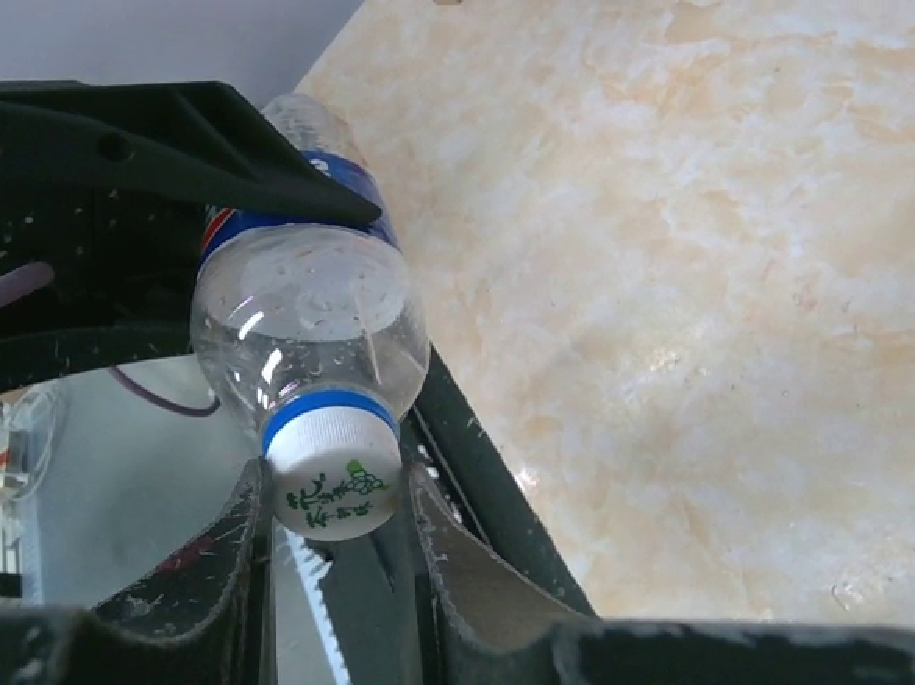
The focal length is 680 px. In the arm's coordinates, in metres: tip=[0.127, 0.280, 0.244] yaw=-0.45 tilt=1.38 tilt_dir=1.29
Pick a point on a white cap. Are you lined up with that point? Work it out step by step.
White cap: pixel (333, 451)
Where the gripper would land, going straight down: (678, 590)
Error right in the image ~ 0.007 m (as if seen from straight overhead; perspective puts the point's pixel left of the landing spot)
Error up in the image ~ 0.000 m
Image right, in the arm's axes = (cos(yaw), sin(yaw)) = (cos(-0.45), sin(-0.45)) = (0.900, -0.435)
Image up, in the arm's axes = (-sin(yaw), cos(yaw)) = (0.435, 0.900)
Move = error right * image right + error up * image up = 0.007 * (0.900, -0.435) + 0.000 * (0.435, 0.900) = (0.006, -0.003) m
New position = tip + move = (0.127, 0.280) + (0.006, -0.003) = (0.133, 0.277) m
Length of the move = sqrt(0.006**2 + (-0.003)**2) = 0.007 m
Lined up (within 0.02 m)? 0.007 < 0.02, so yes
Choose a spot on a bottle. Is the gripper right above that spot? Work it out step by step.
Bottle: pixel (311, 334)
Where the gripper would land, going straight down: (678, 590)
Error right in the image ~ -0.013 m
Error up in the image ~ 0.039 m
Image right, in the arm's axes = (cos(yaw), sin(yaw)) = (cos(-0.45), sin(-0.45)) = (0.900, -0.435)
Image up, in the arm's axes = (-sin(yaw), cos(yaw)) = (0.435, 0.900)
Move = error right * image right + error up * image up = -0.013 * (0.900, -0.435) + 0.039 * (0.435, 0.900) = (0.005, 0.041) m
New position = tip + move = (0.127, 0.280) + (0.005, 0.041) = (0.132, 0.321) m
Length of the move = sqrt(0.005**2 + 0.041**2) = 0.041 m
Lined up (within 0.02 m)? 0.041 >= 0.02, so no
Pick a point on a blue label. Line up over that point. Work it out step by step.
Blue label: pixel (233, 222)
Where the gripper would land, going straight down: (678, 590)
Error right in the image ~ -0.047 m
Error up in the image ~ 0.091 m
Image right, in the arm's axes = (cos(yaw), sin(yaw)) = (cos(-0.45), sin(-0.45)) = (0.900, -0.435)
Image up, in the arm's axes = (-sin(yaw), cos(yaw)) = (0.435, 0.900)
Move = error right * image right + error up * image up = -0.047 * (0.900, -0.435) + 0.091 * (0.435, 0.900) = (-0.003, 0.102) m
New position = tip + move = (0.127, 0.280) + (-0.003, 0.102) = (0.124, 0.382) m
Length of the move = sqrt((-0.003)**2 + 0.102**2) = 0.102 m
Already lined up (within 0.02 m)? 0.102 >= 0.02, so no
